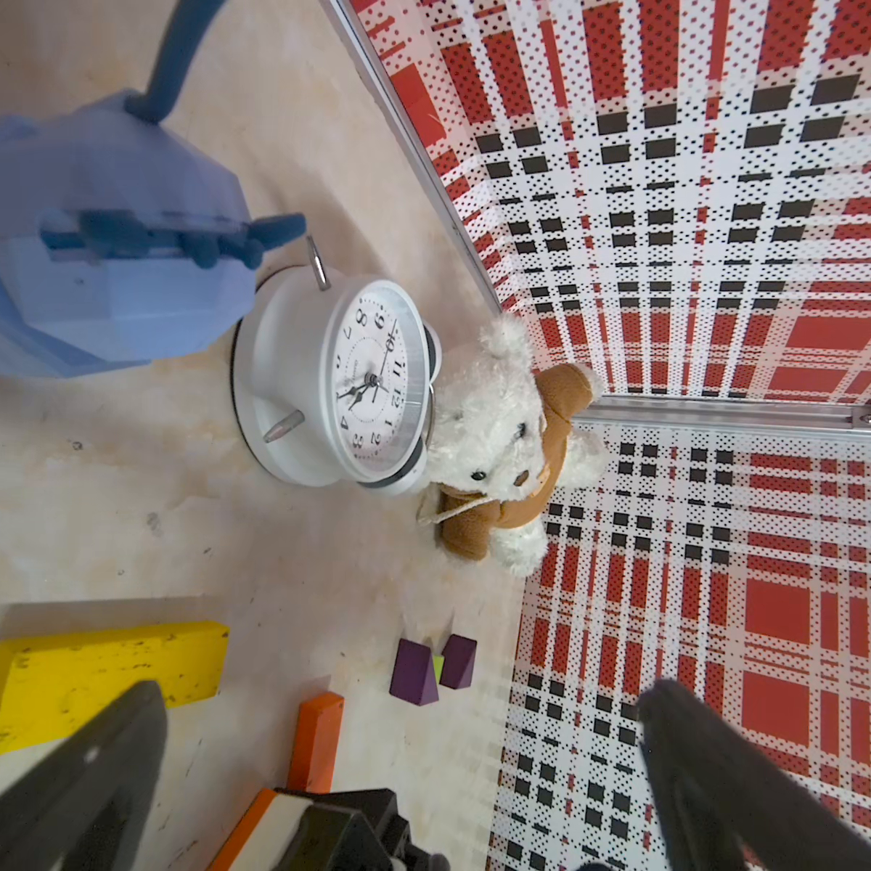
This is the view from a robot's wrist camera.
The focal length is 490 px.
- What is the depth value of the clock located at [360, 378], in centimetres?
- Approx. 25.9 cm
- How far left/right must the TCP travel to sit in line with the clock located at [360, 378], in centimetres?
- Left by 2.1 cm
